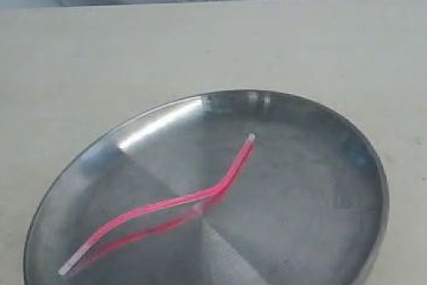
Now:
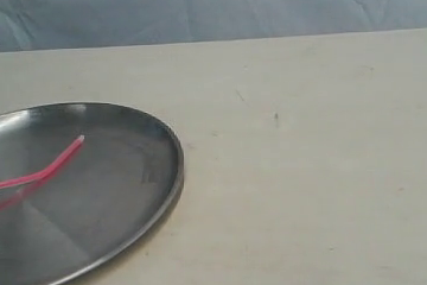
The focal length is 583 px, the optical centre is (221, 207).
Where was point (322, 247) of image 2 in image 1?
out of view
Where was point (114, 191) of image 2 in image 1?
[302, 218]
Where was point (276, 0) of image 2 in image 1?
out of view
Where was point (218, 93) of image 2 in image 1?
[417, 75]
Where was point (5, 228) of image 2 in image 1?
[186, 256]
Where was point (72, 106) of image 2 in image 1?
[246, 93]
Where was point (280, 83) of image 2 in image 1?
out of view
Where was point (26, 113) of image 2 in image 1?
[196, 100]
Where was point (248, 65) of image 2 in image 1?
out of view
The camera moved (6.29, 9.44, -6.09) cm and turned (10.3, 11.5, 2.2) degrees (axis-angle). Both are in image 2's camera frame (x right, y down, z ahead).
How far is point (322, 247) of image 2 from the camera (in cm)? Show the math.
Same point in image 1: out of view, so can't triangulate
Depth by eye ≈ 39.1 cm
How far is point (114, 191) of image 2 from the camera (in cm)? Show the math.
Same point in image 1: (302, 218)
Lens distortion: small
Without the rotation = (302, 218) rotated by (-10.3, -11.5, -2.2) degrees = (187, 323)
Disparity in y = 323 - 191 = 132 px
Pixels from centre = 323 - 207 = 116 px
Depth = (focal length × move down - pixels from centre × move ahead) / disparity = (583 × 9.44 - 116 × (-6.09)) / 132 = (5503.52 - (-706.44)) / 132 = 6209.96 / 132 = 47.0 cm
